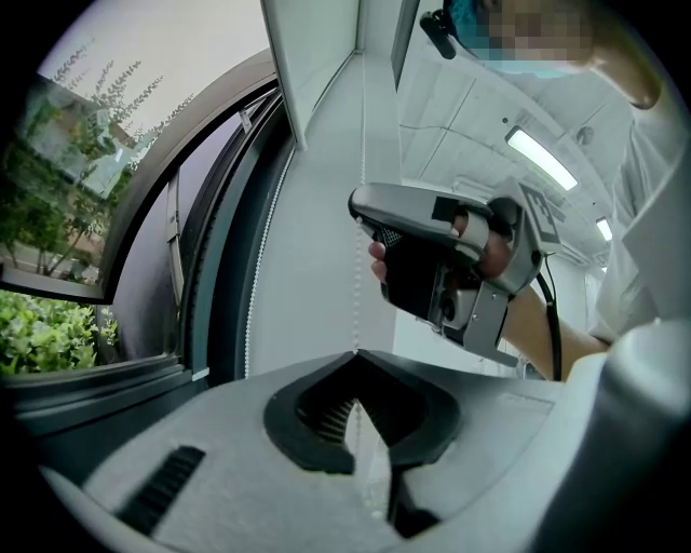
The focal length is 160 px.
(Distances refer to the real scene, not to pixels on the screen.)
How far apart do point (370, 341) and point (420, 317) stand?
116mm

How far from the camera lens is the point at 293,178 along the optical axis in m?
0.28

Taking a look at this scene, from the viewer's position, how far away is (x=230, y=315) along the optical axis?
0.652 feet

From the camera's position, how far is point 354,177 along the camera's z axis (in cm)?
28.2

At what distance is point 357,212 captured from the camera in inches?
4.71

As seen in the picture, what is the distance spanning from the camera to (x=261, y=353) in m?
0.23

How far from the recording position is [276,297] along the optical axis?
0.24 m

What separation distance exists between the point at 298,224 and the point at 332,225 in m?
0.06

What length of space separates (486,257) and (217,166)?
0.44 m

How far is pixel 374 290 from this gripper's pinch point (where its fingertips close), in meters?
0.14

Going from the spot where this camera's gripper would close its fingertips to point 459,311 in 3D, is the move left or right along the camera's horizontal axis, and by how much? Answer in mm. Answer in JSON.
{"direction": "right", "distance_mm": 67}

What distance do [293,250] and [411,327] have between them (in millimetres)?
1769

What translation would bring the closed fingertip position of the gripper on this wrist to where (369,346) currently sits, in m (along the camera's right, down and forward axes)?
(0.024, 0.053, 0.121)

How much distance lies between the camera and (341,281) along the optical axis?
249mm

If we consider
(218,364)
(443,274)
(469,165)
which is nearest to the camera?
(443,274)

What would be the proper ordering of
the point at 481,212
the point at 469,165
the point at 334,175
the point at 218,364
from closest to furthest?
the point at 481,212 < the point at 218,364 < the point at 334,175 < the point at 469,165

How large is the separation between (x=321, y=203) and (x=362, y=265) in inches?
5.19

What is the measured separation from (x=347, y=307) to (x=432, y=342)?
1877 millimetres

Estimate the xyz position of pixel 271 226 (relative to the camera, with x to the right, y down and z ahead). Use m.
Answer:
(-0.132, -0.085, 0.260)

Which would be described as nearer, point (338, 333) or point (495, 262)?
point (495, 262)

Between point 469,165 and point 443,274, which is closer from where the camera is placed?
point 443,274

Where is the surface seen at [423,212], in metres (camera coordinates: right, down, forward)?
(0.050, -0.041, 0.098)

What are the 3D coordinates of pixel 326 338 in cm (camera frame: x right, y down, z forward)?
(-3.2, 9.5, 23.3)

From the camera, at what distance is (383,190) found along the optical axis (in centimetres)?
10.9

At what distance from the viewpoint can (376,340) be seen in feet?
0.76

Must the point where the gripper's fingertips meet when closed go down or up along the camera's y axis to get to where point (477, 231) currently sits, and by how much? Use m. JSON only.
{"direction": "up", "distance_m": 0.082}

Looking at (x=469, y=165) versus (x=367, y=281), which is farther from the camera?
(x=469, y=165)
